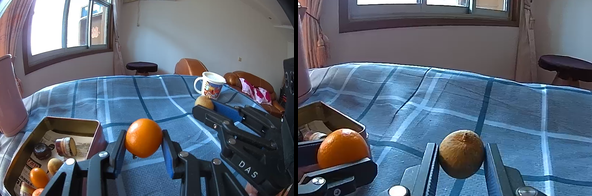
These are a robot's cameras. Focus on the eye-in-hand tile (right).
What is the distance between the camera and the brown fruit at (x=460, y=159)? 10.5cm
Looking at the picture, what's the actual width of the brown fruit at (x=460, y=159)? 2.4cm
